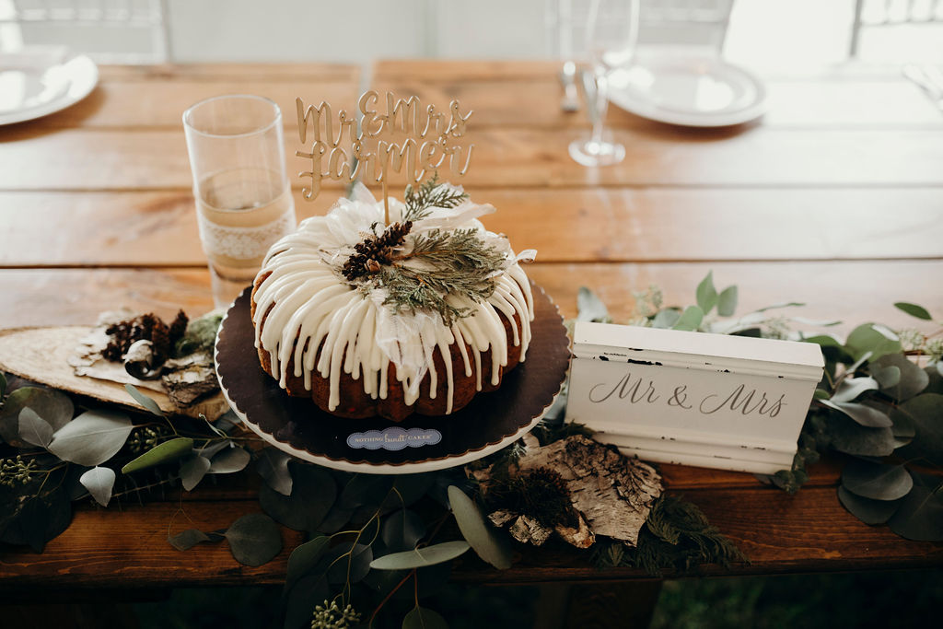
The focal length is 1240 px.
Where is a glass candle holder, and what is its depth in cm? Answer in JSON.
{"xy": [238, 187], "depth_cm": 125.7}
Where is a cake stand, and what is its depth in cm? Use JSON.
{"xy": [382, 433], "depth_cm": 104.9}
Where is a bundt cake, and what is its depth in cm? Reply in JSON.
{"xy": [393, 305], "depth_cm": 103.3}
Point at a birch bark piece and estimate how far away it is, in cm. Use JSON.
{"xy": [600, 483], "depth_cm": 109.9}
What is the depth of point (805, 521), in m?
1.113
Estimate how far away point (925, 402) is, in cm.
115.1
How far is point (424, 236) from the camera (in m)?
1.098
